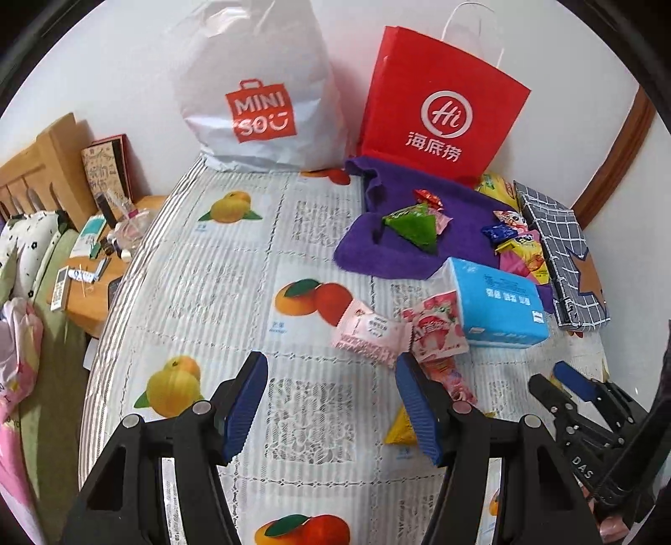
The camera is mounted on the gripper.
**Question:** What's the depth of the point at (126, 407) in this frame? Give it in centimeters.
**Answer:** 16.8 cm.

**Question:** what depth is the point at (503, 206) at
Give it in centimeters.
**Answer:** 40.9 cm.

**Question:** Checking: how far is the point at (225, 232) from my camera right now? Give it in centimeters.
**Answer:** 29.9 cm.

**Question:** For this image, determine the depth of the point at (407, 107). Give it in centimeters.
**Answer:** 30.3 cm.

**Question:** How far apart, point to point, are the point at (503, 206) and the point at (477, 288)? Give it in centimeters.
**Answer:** 30.1 cm.

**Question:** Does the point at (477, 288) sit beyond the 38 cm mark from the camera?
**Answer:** No.

